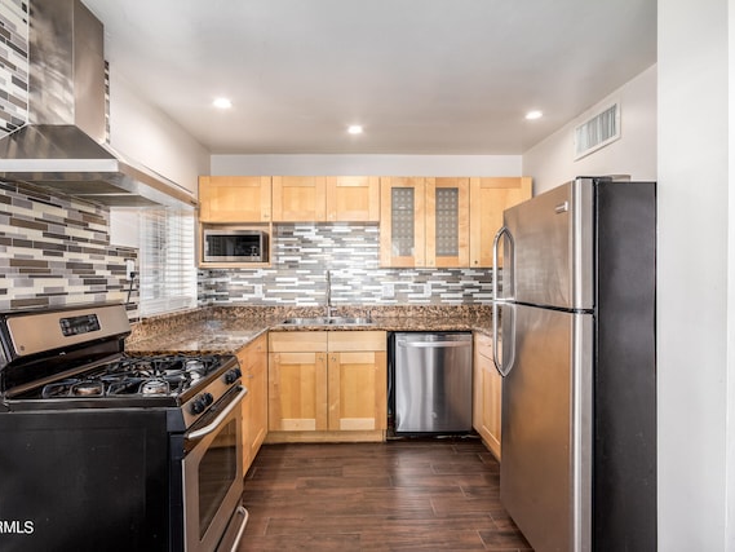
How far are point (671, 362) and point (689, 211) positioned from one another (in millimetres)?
521

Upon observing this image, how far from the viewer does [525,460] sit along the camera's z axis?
2.02 meters

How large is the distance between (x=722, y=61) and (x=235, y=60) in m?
1.98

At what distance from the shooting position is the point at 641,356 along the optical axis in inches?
63.9

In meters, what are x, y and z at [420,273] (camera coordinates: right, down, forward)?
(0.48, -0.02, 3.94)

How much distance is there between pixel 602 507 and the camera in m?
1.65

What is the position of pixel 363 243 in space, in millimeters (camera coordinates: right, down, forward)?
(-37, -296, 3910)

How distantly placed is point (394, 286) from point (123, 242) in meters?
2.27

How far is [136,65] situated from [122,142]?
0.41m

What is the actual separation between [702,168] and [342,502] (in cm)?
228

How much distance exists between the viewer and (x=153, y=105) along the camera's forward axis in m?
2.69

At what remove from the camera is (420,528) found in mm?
2203

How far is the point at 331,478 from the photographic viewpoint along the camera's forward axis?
2.71 meters

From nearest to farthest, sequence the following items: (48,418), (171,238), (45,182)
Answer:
(48,418), (45,182), (171,238)

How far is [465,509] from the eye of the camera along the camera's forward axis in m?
2.38

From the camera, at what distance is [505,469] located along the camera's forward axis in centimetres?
225

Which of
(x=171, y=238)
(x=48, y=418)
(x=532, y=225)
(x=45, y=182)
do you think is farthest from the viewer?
(x=171, y=238)

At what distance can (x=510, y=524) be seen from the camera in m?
2.26

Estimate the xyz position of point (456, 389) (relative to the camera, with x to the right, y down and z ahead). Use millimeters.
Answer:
(683, 873, 3308)

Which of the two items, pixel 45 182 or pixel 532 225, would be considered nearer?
pixel 45 182

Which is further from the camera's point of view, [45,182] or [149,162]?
[149,162]

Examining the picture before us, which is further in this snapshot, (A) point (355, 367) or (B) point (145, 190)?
(A) point (355, 367)

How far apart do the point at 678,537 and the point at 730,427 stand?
0.48 meters
